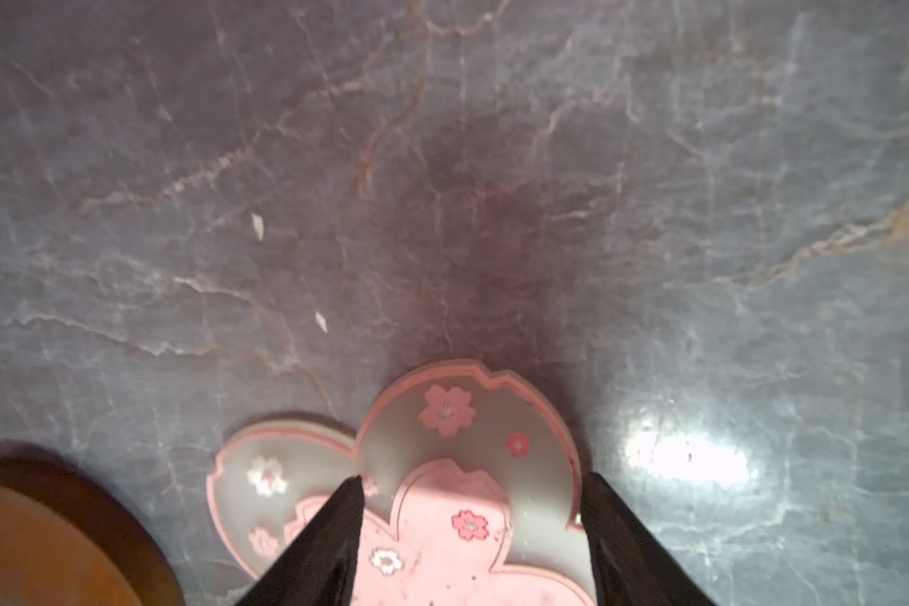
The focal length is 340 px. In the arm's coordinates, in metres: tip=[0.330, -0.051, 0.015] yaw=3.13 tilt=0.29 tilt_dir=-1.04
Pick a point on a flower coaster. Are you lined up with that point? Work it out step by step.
Flower coaster: at (463, 455)
Spot straight below the gripper: (470, 491)
Error right in the image ≈ -0.002 m
Error up in the image ≈ 0.010 m
Image right, in the arm's axes = (cos(yaw), sin(yaw)) = (cos(3.13), sin(3.13)) = (-1.000, 0.012)
Image up, in the arm's axes = (-sin(yaw), cos(yaw)) = (-0.012, -1.000)
Move = error right × image right + error up × image up = -0.002 × (-1.000, 0.012) + 0.010 × (-0.012, -1.000) = (0.002, -0.010) m
Target = tip + move = (0.330, -0.051) + (0.002, -0.010) = (0.332, -0.061) m
Distance to move = √(0.002² + (-0.010)²) = 0.010 m
Lined up (within 0.02 m)? 0.010 < 0.02, so yes
